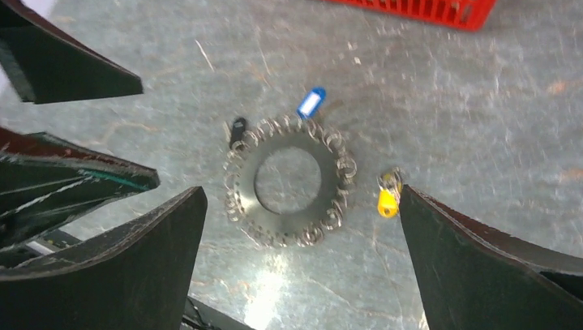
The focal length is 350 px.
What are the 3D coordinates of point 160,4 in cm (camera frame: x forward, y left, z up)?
(58.4, 21.9, 26.9)

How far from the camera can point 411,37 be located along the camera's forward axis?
1.442ft

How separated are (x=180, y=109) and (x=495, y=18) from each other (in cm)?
43.7

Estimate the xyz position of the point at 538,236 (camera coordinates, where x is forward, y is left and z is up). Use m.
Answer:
(0.343, -0.251, -0.072)

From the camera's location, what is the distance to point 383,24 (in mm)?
456

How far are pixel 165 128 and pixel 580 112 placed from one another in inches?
20.41

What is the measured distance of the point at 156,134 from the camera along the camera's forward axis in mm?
512

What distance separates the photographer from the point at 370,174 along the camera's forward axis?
1.338 feet

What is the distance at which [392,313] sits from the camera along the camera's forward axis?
1.193 ft

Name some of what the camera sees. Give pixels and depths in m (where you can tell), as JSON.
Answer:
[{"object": "small black tag", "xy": [238, 129], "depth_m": 0.469}, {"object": "ring", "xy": [386, 199]}]

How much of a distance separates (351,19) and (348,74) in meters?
0.09

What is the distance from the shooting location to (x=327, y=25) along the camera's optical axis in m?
0.48

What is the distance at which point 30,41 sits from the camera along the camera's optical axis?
0.693 feet

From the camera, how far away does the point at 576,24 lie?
385 millimetres

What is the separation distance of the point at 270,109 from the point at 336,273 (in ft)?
0.74

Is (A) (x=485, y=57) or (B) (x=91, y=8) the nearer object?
(A) (x=485, y=57)

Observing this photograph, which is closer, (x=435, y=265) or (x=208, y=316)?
(x=435, y=265)

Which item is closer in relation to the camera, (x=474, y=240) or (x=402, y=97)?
(x=474, y=240)
